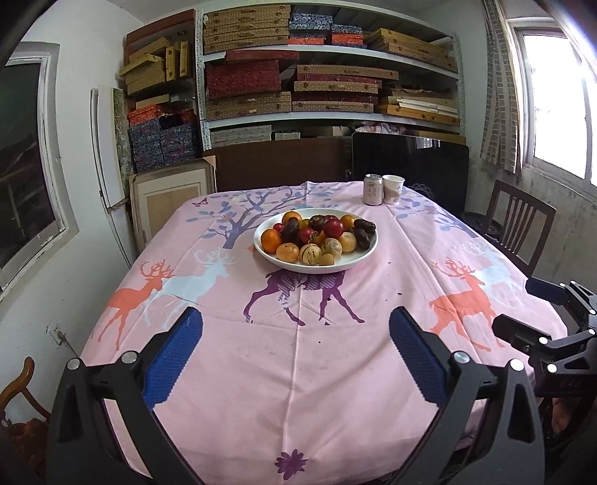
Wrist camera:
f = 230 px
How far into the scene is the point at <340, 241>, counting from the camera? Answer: Around 0.438 m
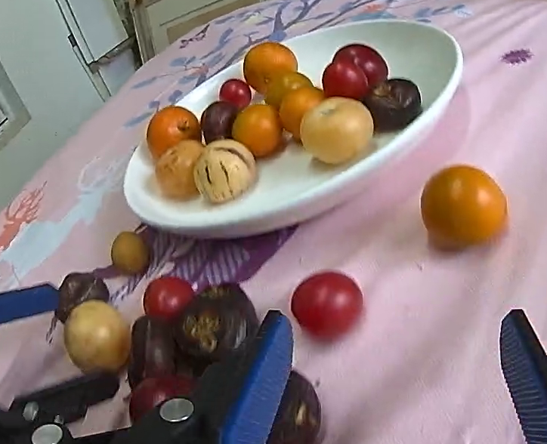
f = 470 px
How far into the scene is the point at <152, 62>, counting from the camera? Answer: Around 0.728 m
